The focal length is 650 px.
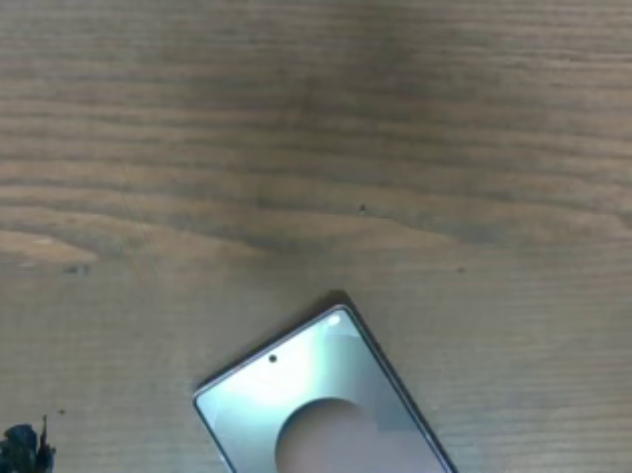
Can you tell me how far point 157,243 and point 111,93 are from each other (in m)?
0.076

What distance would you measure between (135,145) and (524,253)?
0.611 ft

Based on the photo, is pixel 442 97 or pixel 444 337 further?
pixel 442 97

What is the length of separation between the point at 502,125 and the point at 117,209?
0.183 metres

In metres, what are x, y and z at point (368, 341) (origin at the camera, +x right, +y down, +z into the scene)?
(0.023, 0.045, 0.276)

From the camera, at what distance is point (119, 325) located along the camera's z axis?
29.3 centimetres

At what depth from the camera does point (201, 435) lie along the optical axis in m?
0.282

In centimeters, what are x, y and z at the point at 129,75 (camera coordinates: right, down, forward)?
(-8.6, -7.6, 31.8)

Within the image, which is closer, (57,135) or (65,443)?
(65,443)

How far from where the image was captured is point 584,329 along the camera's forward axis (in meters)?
0.286

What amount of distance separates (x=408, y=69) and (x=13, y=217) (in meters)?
0.194

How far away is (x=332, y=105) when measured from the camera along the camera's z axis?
31.2 cm

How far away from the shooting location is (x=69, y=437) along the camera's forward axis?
284 millimetres

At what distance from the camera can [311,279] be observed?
11.60 inches

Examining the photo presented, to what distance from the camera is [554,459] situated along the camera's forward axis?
27.4cm

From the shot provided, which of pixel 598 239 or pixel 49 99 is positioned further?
pixel 49 99

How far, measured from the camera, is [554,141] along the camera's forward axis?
0.305 m

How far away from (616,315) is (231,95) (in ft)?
0.678

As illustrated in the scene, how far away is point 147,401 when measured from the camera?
0.286 meters

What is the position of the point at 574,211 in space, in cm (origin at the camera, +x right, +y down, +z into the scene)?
(12.2, -1.2, 29.8)

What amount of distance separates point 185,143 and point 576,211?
185 millimetres
